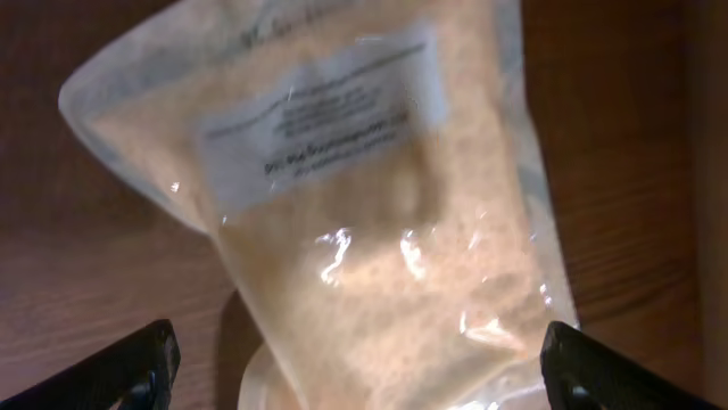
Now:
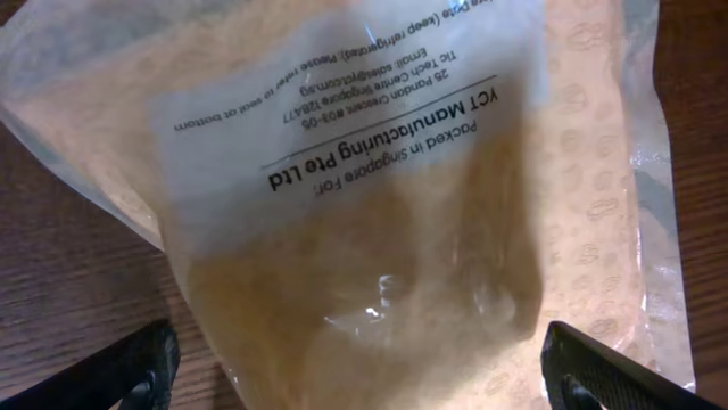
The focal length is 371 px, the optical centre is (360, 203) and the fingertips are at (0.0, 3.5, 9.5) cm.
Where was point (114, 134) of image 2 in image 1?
[165, 141]
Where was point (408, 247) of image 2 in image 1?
[353, 214]
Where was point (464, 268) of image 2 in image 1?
[394, 231]
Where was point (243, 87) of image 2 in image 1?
[247, 110]
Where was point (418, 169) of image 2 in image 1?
[359, 162]
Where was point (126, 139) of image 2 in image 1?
[173, 144]
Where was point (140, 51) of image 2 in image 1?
[179, 87]
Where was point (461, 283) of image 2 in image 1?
[392, 242]
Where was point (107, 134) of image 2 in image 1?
[160, 141]
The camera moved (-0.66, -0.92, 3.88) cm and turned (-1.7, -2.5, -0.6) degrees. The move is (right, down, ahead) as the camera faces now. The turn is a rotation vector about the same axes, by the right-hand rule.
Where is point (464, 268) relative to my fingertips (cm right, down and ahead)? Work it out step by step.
In image 1: (394, 231)
Lens distortion: small
Corrected for the turn = (394, 231) rotated by (1.7, 2.5, 0.6) degrees = (410, 221)
Shift in x = 410 − 464 = -54 px
Pixels from centre = 410 − 360 = 50 px
Depth = (focal length × move right − pixels from centre × move ahead) / shift = (371 × (-0.66) − 50 × 3.88) / (-54) = (-244.86 − 194) / (-54) = -438.86 / (-54) = 8.1 cm
Right of the camera = (x − centre x) × depth / focal length = (464 − 360) × 8.1 / 371 = 2.3 cm
Down from the camera = (y − centre y) × depth / focal length = (268 − 203) × 8.1 / 371 = 1.4 cm
Offset = (right, down, depth) − fingertips = (2.3, 1.4, 8.1) − (0.0, 3.5, 9.5) = (2.3, -2.1, -1.4) cm
Between the fingers? no
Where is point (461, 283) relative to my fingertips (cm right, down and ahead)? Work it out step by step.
In image 1: (392, 242)
Lens distortion: small
Corrected for the turn = (392, 242) rotated by (1.7, 2.5, 0.6) degrees = (408, 231)
Shift in x = 408 − 461 = -53 px
Pixels from centre = 408 − 360 = 48 px
Depth = (focal length × move right − pixels from centre × move ahead) / shift = (371 × (-0.66) − 48 × 3.88) / (-53) = (-244.86 − 186.24) / (-53) = -431.1 / (-53) = 8.1 cm
Right of the camera = (x − centre x) × depth / focal length = (461 − 360) × 8.1 / 371 = 2.2 cm
Down from the camera = (y − centre y) × depth / focal length = (283 − 203) × 8.1 / 371 = 1.7 cm
Offset = (right, down, depth) − fingertips = (2.2, 1.7, 8.1) − (0.0, 3.5, 9.5) = (2.2, -1.8, -1.4) cm
Between the fingers? no
